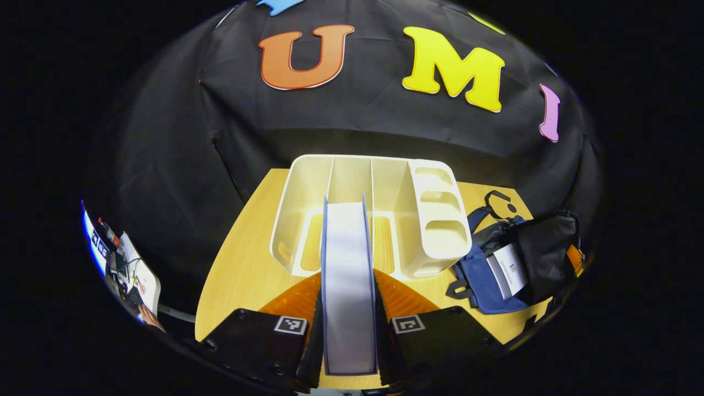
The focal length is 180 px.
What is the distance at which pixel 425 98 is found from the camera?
1.282 feet

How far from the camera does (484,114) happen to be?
367mm

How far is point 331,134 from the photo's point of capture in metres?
0.51

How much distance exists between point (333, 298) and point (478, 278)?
1.252 ft

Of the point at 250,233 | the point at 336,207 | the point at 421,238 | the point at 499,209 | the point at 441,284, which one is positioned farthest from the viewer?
the point at 499,209

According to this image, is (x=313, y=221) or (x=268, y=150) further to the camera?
(x=268, y=150)

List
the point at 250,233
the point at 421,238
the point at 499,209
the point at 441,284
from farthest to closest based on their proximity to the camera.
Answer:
the point at 499,209 > the point at 250,233 > the point at 441,284 > the point at 421,238

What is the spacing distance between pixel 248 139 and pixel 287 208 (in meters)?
0.46

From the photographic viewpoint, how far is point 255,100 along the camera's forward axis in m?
0.41

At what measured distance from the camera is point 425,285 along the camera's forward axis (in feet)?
1.02

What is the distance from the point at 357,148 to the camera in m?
0.54

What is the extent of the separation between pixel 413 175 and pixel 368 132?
0.25 meters

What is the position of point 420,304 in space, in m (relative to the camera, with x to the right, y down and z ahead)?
(0.041, 0.070, 0.079)

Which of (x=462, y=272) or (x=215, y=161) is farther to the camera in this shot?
(x=215, y=161)

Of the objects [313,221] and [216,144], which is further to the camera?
[216,144]

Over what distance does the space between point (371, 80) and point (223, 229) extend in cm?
92.6

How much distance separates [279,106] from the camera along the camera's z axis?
43.8 cm

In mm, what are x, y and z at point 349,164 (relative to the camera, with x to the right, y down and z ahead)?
(-2, -87, 362)

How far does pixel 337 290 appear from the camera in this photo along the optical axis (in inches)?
4.20

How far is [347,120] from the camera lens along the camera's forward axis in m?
0.47

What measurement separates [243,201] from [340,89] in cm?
71.0

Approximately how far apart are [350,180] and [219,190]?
614mm

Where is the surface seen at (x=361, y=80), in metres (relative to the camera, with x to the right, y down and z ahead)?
(0.031, -0.383, 0.377)
